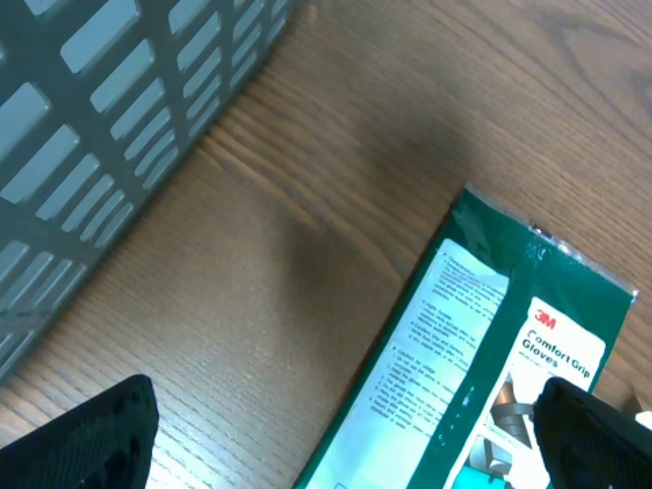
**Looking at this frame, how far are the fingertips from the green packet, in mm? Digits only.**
214

